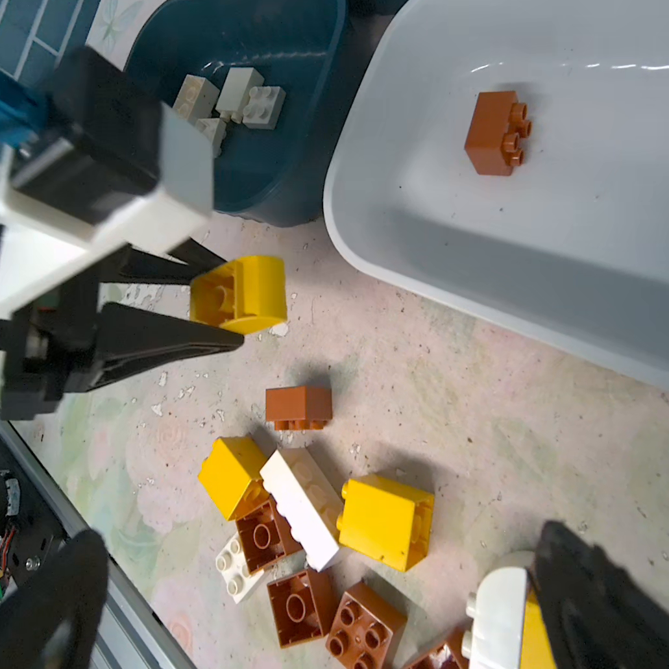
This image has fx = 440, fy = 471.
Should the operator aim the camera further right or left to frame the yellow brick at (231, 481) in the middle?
Left

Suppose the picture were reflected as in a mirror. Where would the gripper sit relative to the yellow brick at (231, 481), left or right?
Left

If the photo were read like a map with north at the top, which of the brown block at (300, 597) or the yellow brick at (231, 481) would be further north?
The yellow brick

